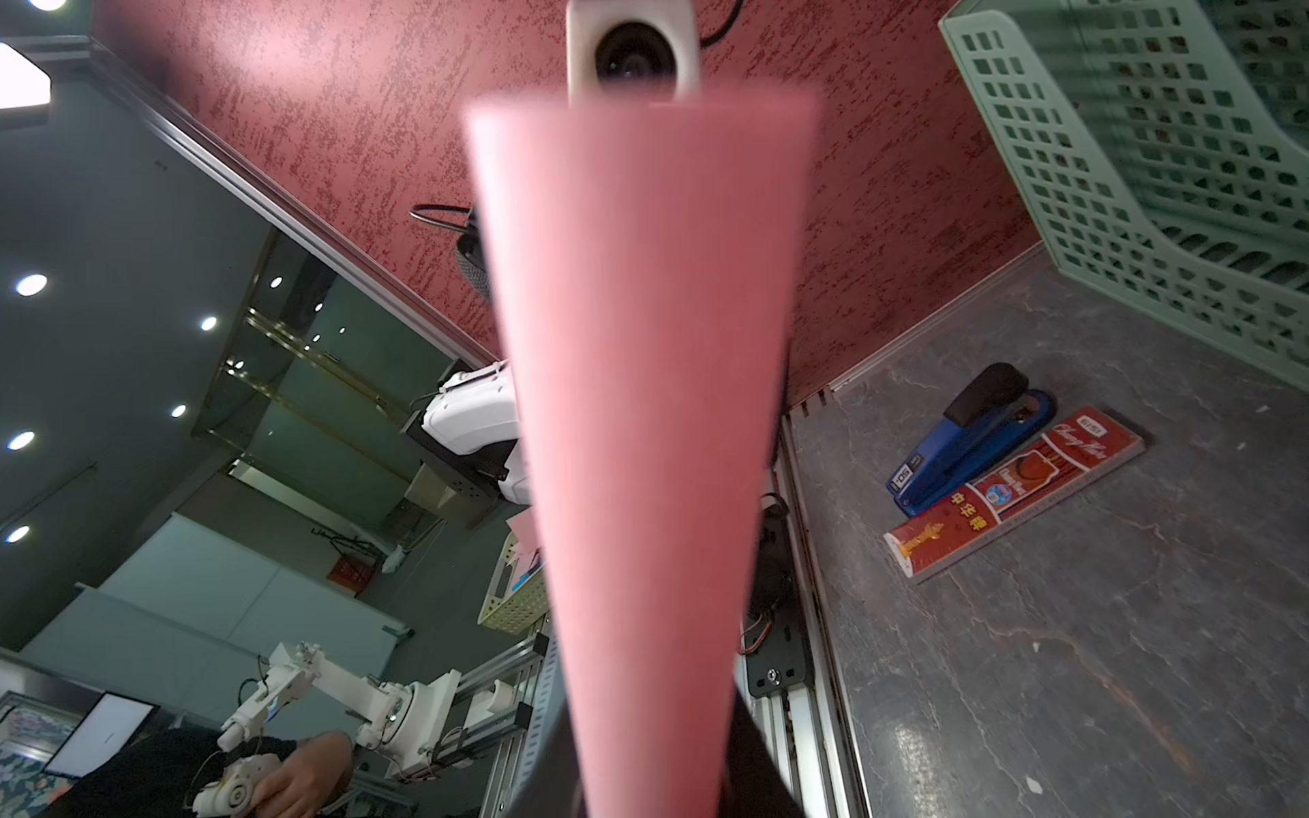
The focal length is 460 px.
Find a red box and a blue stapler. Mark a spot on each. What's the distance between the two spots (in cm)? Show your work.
Red box: at (1088, 444), depth ≈ 36.1 cm
Blue stapler: at (997, 413), depth ≈ 40.7 cm
Difference in the image plane ≈ 4.3 cm
Depth difference = 40.7 - 36.1 = 4.6 cm
Distance = √(difference in the image plane² + depth difference²) = √(4.3² + 4.6²) = 6.3 cm
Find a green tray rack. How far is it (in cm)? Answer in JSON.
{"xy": [1156, 163], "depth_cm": 40.0}
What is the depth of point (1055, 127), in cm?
34.4
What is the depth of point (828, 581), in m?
0.48
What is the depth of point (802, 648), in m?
0.45
